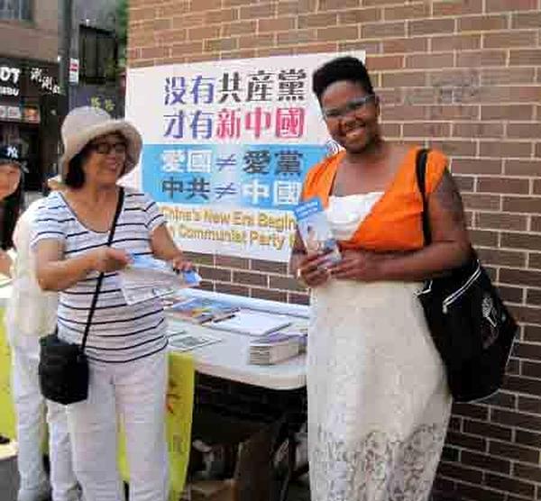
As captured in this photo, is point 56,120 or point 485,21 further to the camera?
point 56,120

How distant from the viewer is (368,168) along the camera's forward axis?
2.58 meters

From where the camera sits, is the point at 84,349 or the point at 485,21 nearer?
the point at 84,349

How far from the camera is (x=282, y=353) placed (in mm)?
3074

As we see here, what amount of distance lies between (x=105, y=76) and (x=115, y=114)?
10.8 metres

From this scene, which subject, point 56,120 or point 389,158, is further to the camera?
point 56,120

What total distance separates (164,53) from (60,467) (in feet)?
7.90

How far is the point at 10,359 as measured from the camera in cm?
396

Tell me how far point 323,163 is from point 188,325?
1.21 m

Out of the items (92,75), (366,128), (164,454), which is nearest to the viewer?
(366,128)

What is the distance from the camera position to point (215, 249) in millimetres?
4297

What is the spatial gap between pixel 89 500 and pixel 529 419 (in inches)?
73.0

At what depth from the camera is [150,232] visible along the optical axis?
2.96 m

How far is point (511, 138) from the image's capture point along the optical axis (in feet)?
10.7

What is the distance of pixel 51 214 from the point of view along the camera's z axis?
2.78 m

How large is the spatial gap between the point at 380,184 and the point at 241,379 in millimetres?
938

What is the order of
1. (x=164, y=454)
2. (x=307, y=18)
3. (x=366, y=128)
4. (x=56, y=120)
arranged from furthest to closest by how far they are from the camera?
(x=56, y=120), (x=307, y=18), (x=164, y=454), (x=366, y=128)

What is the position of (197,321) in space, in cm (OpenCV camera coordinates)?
(-35, 33, 364)

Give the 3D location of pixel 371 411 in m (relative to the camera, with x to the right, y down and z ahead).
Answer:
(0.33, 0.53, 2.56)

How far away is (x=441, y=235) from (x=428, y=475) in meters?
0.86

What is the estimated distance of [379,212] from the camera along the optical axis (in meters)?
2.47

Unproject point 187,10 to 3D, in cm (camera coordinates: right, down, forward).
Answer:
(-47, -136, 438)

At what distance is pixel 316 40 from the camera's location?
384cm
